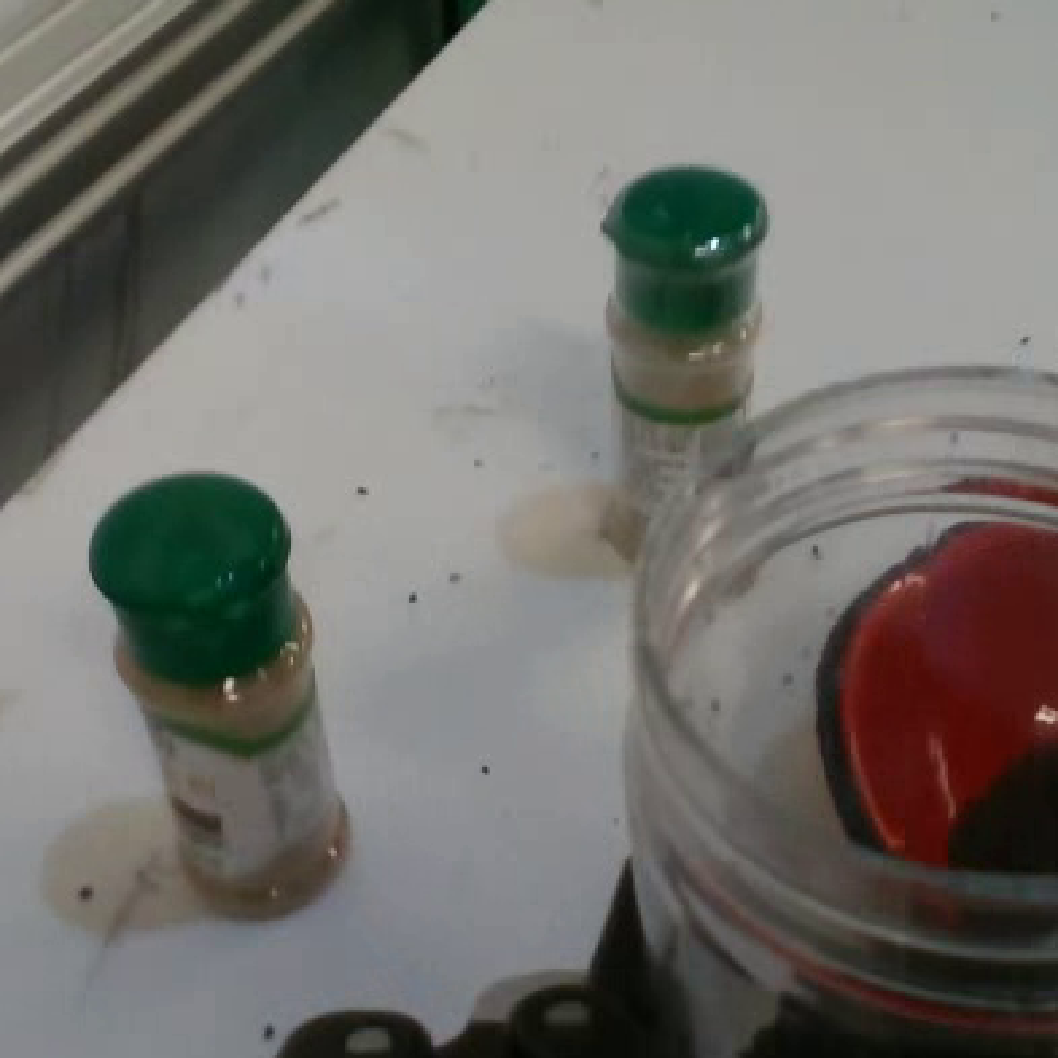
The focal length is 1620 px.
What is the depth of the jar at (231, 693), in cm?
30.1
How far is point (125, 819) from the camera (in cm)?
37.9
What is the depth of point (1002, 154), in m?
0.58
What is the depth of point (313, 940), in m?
0.36
